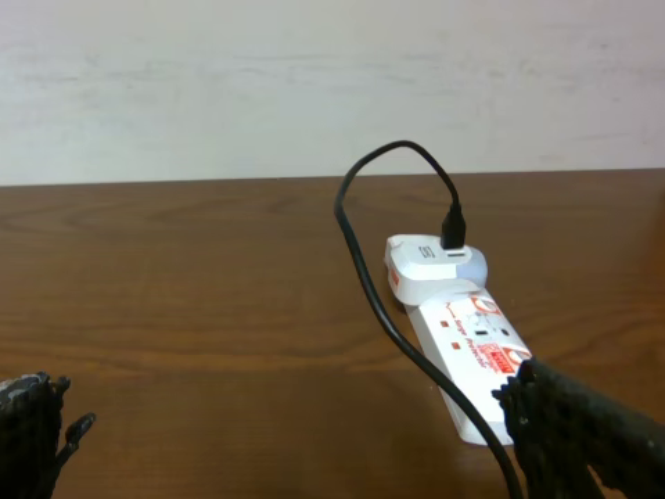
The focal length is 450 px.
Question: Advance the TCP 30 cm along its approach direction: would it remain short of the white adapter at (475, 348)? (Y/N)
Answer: N.

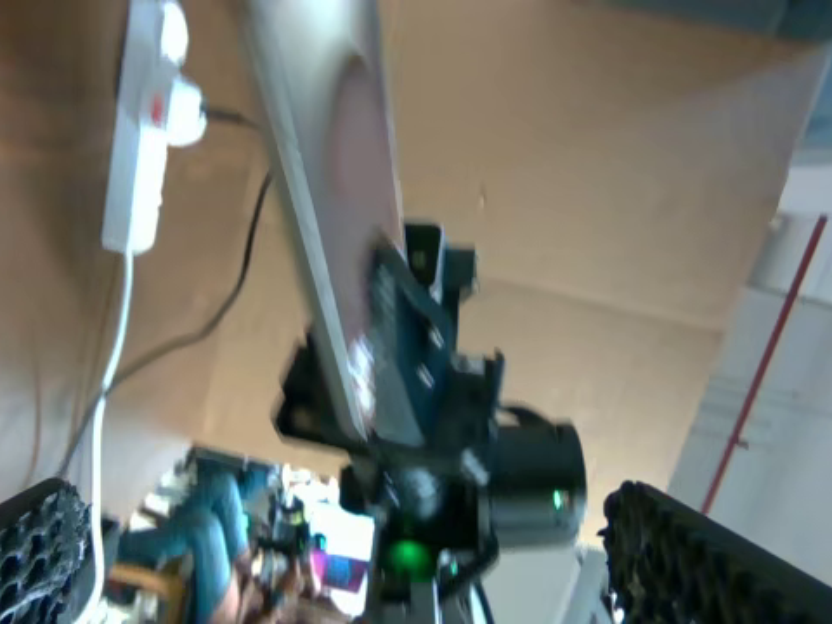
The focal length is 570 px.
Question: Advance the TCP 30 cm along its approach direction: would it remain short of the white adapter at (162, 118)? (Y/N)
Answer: Y.

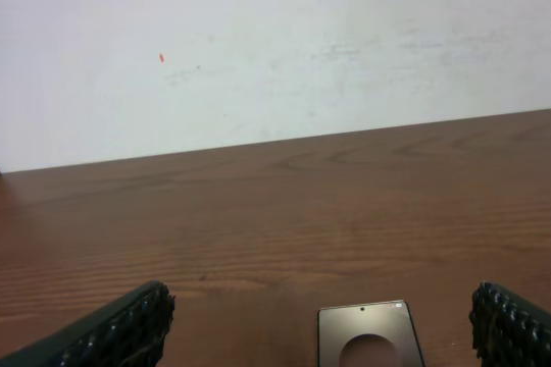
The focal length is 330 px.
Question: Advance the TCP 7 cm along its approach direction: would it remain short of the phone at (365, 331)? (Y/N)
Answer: Y.

